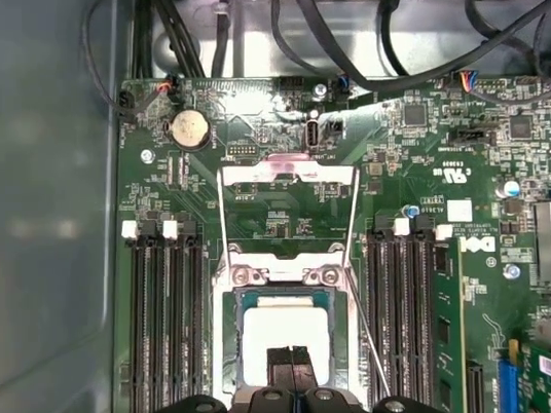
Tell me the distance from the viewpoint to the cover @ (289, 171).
21.9 cm.
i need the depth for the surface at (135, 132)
22.2 cm.
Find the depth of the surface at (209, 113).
22.3 cm.
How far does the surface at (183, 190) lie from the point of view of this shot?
22.0 cm.
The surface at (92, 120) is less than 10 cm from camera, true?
No.
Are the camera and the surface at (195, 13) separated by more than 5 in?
Yes.
